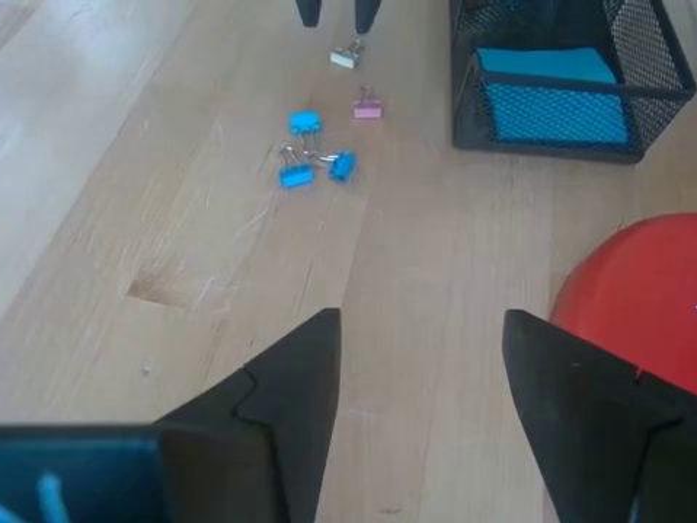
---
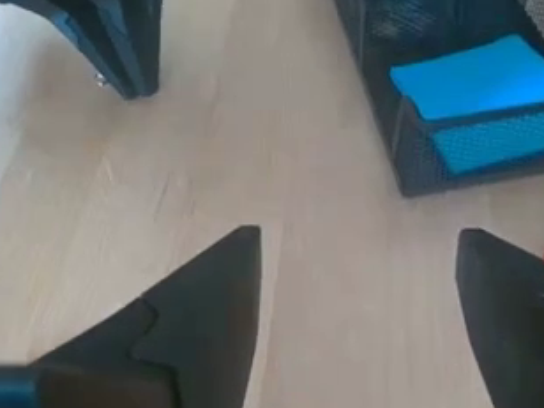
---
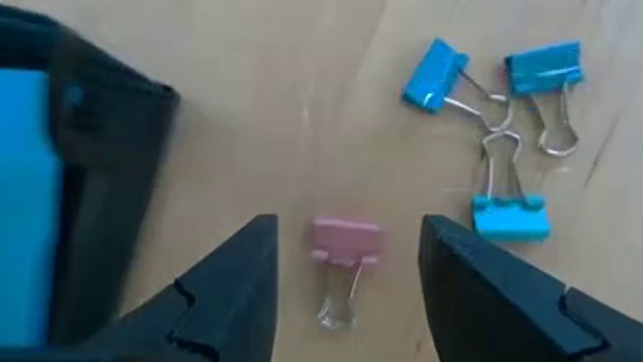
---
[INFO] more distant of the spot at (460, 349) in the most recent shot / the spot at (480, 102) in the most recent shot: The spot at (480, 102) in the most recent shot.
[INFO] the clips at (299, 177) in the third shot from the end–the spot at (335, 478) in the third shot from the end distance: 14 cm.
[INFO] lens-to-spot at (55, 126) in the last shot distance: 9 cm.
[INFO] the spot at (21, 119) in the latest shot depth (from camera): 13 cm.
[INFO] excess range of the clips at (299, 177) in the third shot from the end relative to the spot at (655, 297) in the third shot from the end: 5 cm.
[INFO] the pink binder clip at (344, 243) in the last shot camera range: 13 cm.
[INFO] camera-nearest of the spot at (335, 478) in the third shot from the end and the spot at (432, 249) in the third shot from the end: The spot at (335, 478) in the third shot from the end.
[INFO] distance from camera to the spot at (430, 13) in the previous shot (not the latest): 32 cm.
